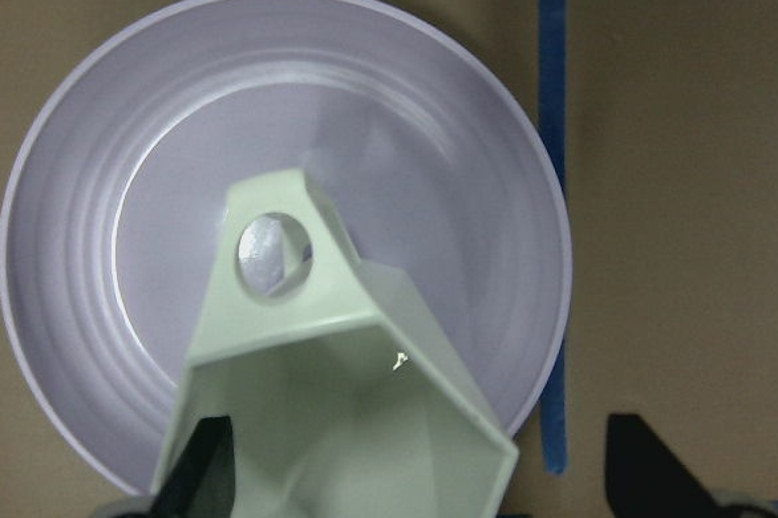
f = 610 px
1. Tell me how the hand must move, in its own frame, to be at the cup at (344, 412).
It's 2.4 cm left, 2.5 cm down and 6.0 cm forward.
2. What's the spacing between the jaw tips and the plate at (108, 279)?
It's 13.6 cm.
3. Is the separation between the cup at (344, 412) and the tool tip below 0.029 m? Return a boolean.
false
